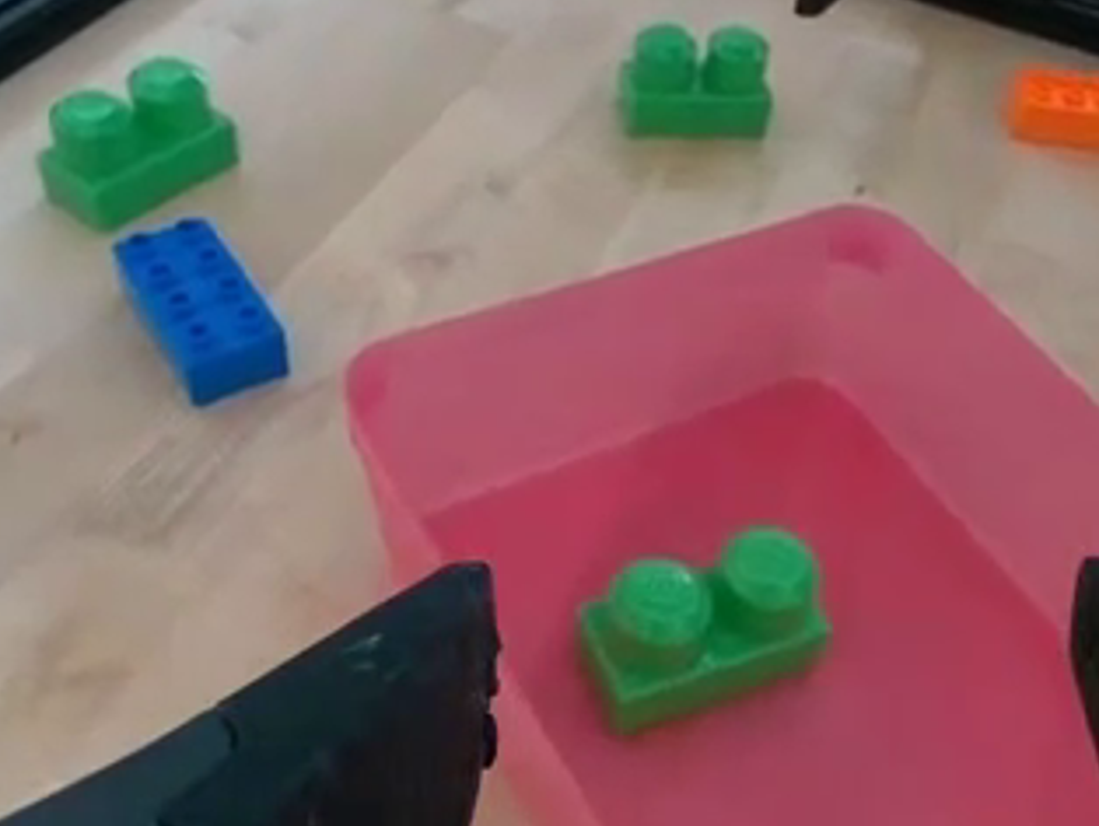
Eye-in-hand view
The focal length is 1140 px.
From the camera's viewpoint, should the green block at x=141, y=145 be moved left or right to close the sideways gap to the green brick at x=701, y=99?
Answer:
Right
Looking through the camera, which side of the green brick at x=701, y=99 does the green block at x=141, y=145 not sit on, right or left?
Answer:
Right
